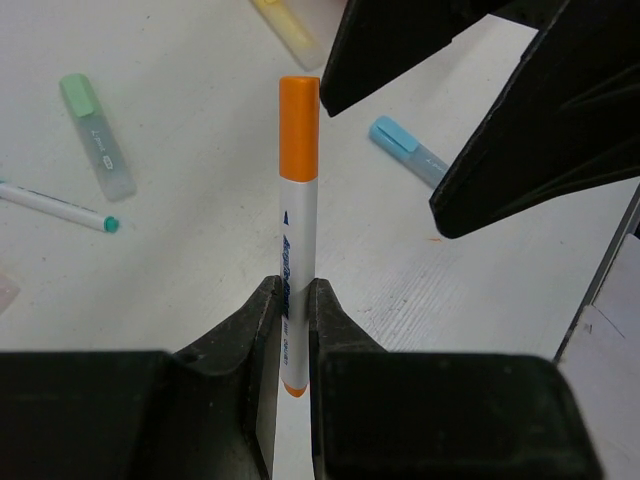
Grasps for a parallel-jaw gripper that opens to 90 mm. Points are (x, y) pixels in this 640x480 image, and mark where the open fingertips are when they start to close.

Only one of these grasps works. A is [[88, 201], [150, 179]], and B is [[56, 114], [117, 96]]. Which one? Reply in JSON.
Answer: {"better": "B", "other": "off_balance"}

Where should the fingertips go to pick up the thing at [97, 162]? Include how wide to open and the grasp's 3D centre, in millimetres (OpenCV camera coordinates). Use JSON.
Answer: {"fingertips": [[70, 149], [125, 129]], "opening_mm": 47, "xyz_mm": [-180, -88, 328]}

